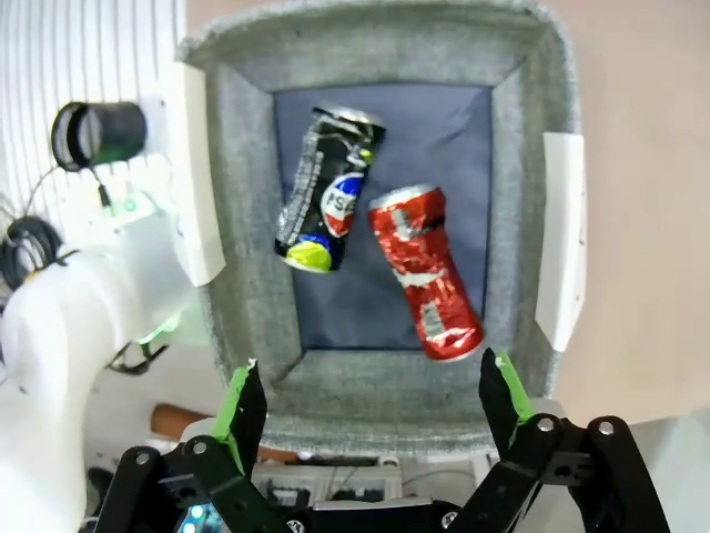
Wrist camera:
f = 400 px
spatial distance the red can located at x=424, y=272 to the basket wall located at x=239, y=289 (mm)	134
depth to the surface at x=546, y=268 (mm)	232
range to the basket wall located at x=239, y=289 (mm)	290
